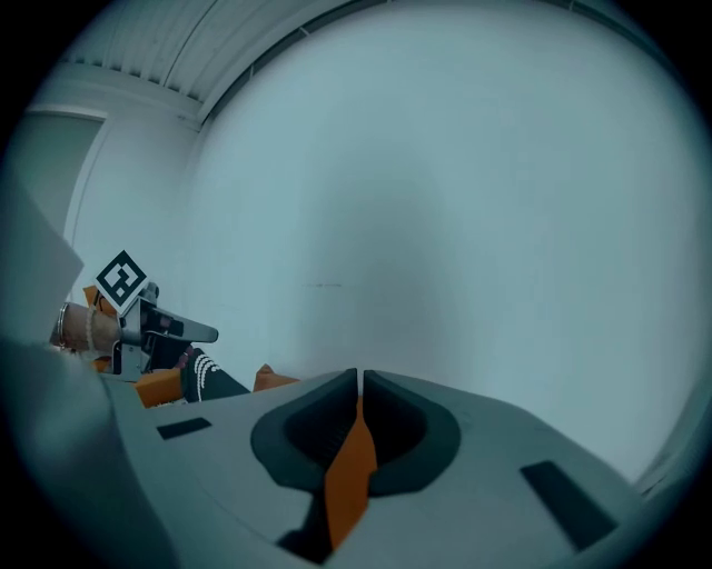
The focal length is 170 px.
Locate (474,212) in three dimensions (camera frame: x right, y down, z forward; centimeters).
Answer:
(17.0, -10.8, 21.1)

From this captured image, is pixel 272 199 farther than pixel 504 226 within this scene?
Yes

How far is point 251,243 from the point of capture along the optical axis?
429 millimetres

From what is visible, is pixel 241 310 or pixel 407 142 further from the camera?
pixel 241 310

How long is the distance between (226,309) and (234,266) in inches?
6.60

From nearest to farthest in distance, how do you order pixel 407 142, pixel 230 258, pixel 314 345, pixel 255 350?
pixel 407 142 → pixel 314 345 → pixel 255 350 → pixel 230 258

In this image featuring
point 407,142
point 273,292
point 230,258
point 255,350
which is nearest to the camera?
point 407,142

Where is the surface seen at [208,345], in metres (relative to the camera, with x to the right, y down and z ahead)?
(-0.729, 0.289, 0.626)

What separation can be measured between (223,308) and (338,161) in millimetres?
619

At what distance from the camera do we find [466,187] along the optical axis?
213 millimetres

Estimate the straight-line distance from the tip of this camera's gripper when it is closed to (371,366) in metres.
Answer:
0.201

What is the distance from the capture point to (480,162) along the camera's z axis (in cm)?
20.0

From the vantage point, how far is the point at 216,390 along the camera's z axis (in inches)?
19.29

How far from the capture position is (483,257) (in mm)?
209

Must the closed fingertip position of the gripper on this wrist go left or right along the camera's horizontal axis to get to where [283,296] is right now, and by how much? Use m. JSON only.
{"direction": "left", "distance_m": 0.171}

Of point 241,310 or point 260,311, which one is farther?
point 241,310

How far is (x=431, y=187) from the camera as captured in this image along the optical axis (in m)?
0.236

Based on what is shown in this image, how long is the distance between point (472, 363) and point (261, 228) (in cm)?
55.0

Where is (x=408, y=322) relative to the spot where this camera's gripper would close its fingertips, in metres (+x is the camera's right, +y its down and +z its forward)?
(0.084, 0.006, 0.150)

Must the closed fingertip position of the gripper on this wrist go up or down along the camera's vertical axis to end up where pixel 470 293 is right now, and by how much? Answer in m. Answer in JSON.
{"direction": "up", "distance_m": 0.040}

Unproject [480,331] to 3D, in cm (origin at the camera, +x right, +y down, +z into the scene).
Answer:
(17.6, 6.8, 21.2)

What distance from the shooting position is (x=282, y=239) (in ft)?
1.221

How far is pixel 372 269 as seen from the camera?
280 mm

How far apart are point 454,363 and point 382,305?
0.148 meters

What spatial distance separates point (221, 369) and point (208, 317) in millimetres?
240

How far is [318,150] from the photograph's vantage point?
32.9cm

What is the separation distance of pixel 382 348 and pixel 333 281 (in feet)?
0.488
